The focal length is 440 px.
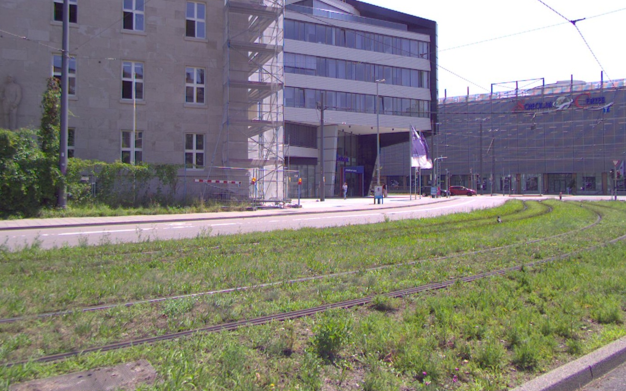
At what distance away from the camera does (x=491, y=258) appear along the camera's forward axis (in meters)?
8.33

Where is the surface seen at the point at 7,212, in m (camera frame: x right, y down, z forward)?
(-11.04, 0.60, 15.35)

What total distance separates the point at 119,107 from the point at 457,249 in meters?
18.5

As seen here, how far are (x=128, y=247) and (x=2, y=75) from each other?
53.7ft

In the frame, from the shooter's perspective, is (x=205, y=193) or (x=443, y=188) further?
(x=443, y=188)

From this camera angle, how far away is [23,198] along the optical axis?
15.9m

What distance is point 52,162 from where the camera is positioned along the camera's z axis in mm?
16511

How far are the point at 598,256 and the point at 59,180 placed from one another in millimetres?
17051

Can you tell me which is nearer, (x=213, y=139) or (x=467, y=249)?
(x=467, y=249)

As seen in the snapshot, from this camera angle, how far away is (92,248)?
347 inches

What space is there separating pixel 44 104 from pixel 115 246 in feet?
39.0

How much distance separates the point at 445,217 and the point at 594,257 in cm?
1063

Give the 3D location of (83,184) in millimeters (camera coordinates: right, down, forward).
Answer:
(-9737, -449, 18151)

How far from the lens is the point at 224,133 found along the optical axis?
74.1ft

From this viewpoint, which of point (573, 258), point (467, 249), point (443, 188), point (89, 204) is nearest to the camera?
point (573, 258)

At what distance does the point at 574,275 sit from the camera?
6.88 meters

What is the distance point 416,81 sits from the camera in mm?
57442

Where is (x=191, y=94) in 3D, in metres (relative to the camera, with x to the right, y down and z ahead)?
(-6.64, -5.28, 23.58)

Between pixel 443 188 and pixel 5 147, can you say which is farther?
pixel 443 188

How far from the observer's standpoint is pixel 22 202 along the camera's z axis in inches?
626

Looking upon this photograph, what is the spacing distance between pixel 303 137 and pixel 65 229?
39.9 metres

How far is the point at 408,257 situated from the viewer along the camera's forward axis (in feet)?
28.7

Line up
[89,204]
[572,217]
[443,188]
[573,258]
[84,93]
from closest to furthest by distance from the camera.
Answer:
[573,258] → [89,204] → [572,217] → [84,93] → [443,188]
